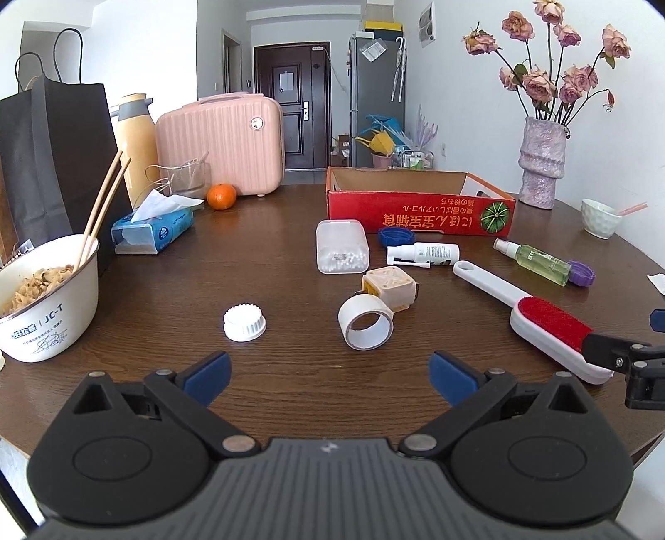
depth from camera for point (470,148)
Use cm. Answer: About 153.6 centimetres from the camera.
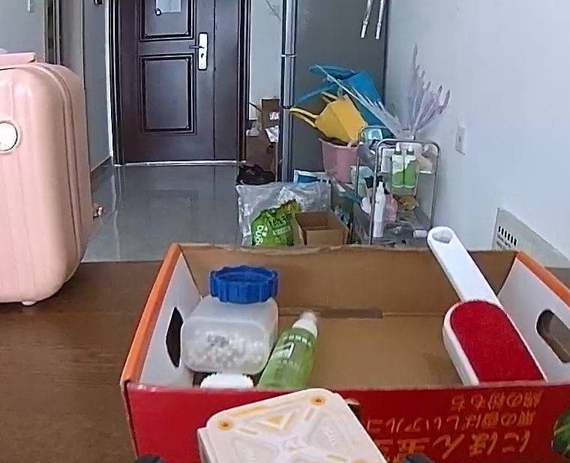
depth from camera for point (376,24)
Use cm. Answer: About 294.0 centimetres from the camera.
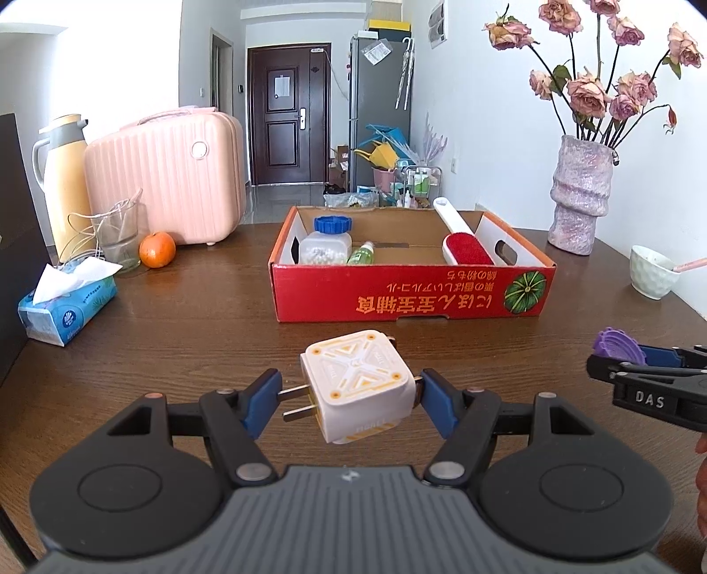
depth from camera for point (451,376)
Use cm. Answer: About 29.1 centimetres from the camera.
